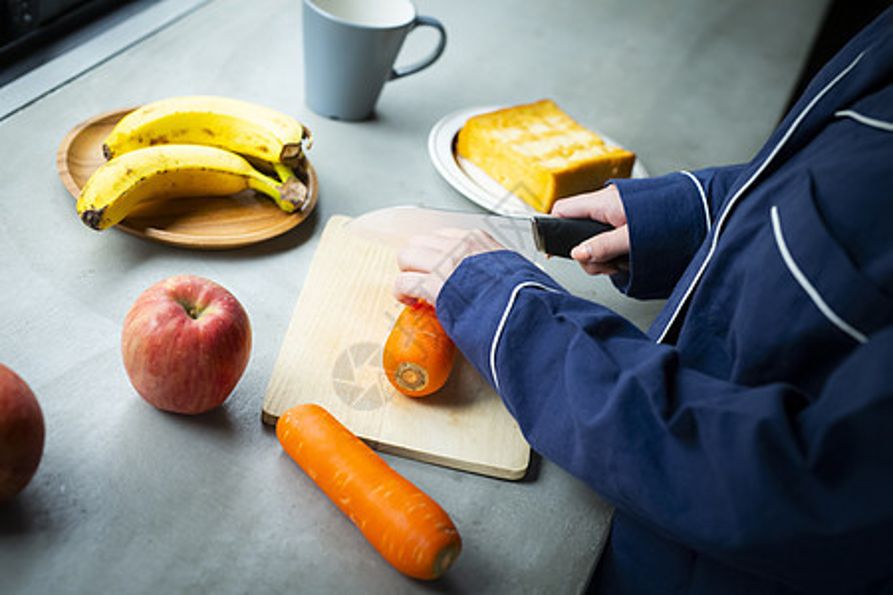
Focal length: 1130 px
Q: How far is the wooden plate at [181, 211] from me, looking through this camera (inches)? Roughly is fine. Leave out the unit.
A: 35
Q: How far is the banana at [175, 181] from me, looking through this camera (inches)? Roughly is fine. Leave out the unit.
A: 35
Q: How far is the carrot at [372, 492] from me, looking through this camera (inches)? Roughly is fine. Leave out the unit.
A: 28
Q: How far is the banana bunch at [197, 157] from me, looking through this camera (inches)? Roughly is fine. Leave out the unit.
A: 35
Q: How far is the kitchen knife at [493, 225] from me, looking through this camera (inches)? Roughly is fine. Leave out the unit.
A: 36
